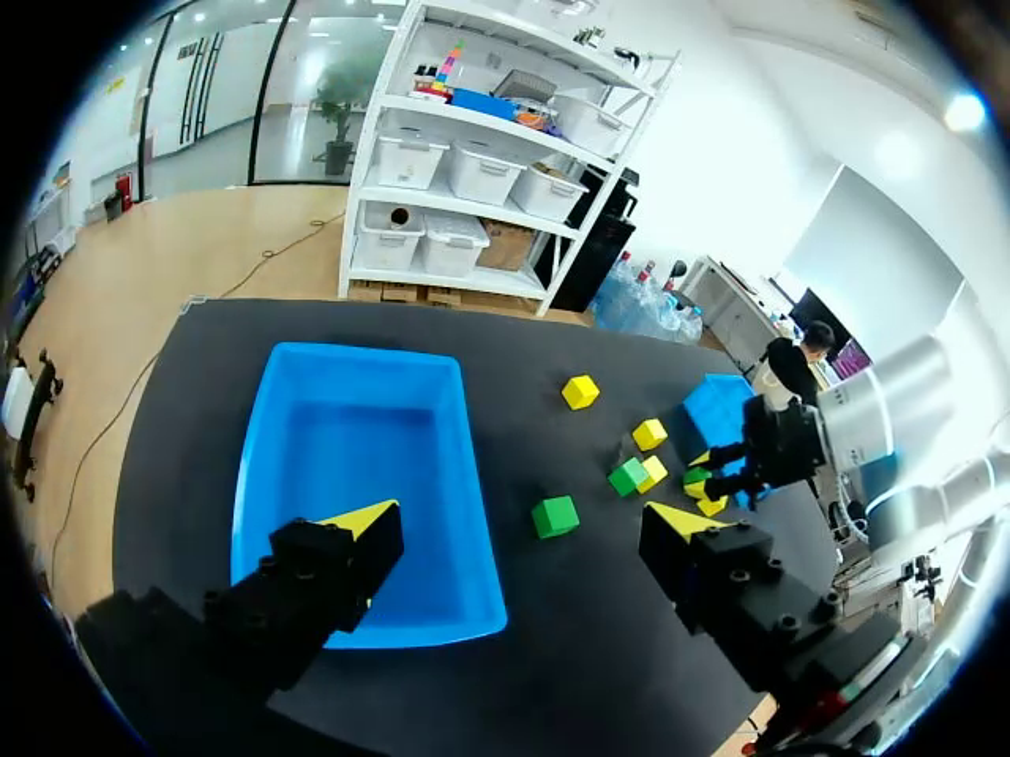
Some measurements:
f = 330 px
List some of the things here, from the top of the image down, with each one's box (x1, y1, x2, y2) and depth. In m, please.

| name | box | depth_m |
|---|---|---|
| white storage bin | [552, 95, 630, 156] | 1.084 |
| white metal shelf | [382, 95, 614, 172] | 1.208 |
| white storage bin | [376, 128, 450, 189] | 1.026 |
| white storage bin | [450, 140, 526, 205] | 1.169 |
| white storage bin | [511, 166, 589, 222] | 1.323 |
| white metal shelf | [360, 172, 579, 240] | 1.179 |
| white storage bin | [354, 202, 426, 270] | 1.285 |
| white storage bin | [420, 213, 491, 278] | 1.388 |
| plastic water bottle | [589, 251, 633, 328] | 1.867 |
| white metal shelf | [349, 254, 546, 301] | 1.764 |
| blue plastic tray | [230, 344, 507, 648] | 0.273 |
| blue plastic bin | [683, 374, 754, 508] | 0.475 |
| yellow cube | [562, 375, 600, 410] | 0.409 |
| yellow cube | [633, 418, 668, 451] | 0.411 |
| yellow cube | [636, 456, 668, 494] | 0.364 |
| green cube | [608, 457, 647, 497] | 0.348 |
| green cube | [532, 495, 579, 539] | 0.281 |

